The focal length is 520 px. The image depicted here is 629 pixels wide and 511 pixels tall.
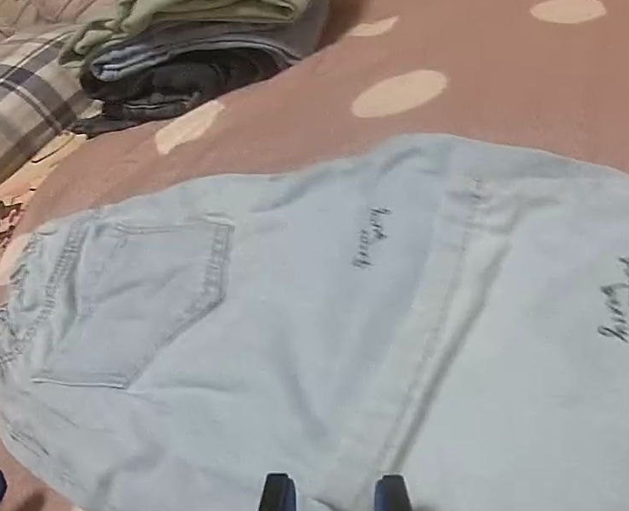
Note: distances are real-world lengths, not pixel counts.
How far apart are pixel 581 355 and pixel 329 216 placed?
0.449ft

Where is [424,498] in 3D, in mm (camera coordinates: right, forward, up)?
(32, 136, -69)

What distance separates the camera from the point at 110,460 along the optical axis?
7.52 inches

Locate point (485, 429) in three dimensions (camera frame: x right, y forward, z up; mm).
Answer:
(52, 145, -51)

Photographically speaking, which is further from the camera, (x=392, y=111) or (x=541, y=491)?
(x=392, y=111)

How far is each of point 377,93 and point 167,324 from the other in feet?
0.748

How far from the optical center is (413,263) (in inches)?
8.22

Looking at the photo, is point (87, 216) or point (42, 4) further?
point (42, 4)

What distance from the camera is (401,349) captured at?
180 millimetres

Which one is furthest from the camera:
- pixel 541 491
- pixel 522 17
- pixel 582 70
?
pixel 522 17

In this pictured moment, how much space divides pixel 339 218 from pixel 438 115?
0.112 metres

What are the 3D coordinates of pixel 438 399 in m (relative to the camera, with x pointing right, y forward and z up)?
(0.040, 0.159, -0.045)

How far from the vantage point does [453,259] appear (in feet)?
0.663

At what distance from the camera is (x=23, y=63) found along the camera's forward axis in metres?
0.670

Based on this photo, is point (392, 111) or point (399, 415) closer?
point (399, 415)

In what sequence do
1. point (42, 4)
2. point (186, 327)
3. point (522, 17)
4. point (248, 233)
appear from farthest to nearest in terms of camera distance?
1. point (42, 4)
2. point (522, 17)
3. point (248, 233)
4. point (186, 327)

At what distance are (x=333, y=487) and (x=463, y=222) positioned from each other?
122 mm

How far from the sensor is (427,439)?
5.91 inches

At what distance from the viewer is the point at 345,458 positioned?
0.510ft

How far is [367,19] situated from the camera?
51.2 centimetres

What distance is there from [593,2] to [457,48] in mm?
149

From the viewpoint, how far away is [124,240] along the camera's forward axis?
29.3 centimetres

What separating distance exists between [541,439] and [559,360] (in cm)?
2.9
